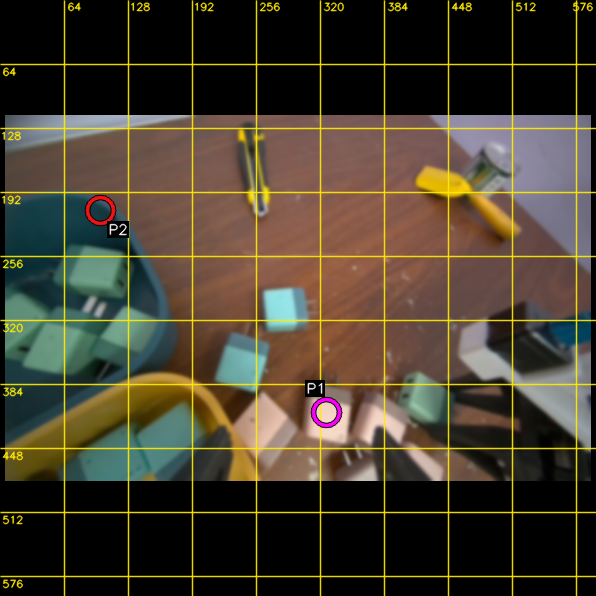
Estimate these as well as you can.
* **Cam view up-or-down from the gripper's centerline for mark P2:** up
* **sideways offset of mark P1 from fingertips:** 0.026 m to the right
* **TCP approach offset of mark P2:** 0.134 m
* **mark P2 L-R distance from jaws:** 0.170 m to the left
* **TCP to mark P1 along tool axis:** 0.068 m
